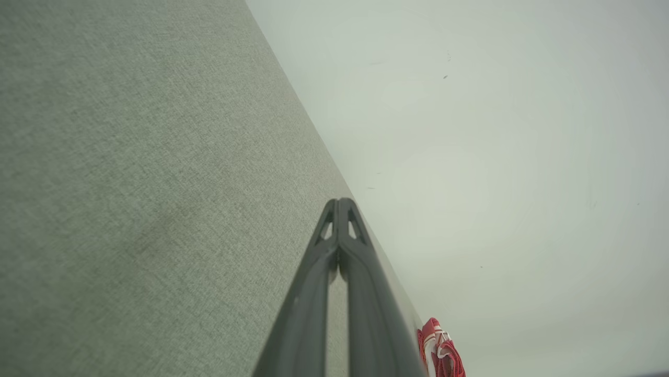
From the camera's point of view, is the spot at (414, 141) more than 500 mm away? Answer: yes
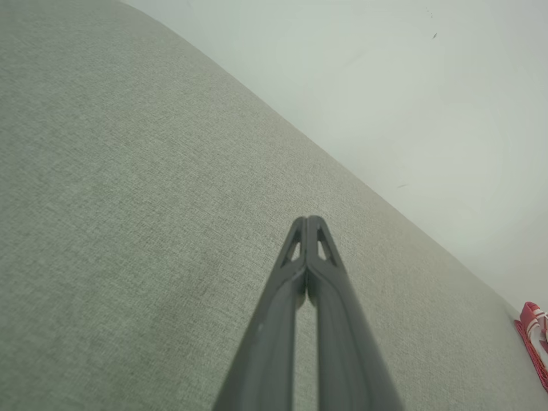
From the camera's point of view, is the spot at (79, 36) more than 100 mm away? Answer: yes
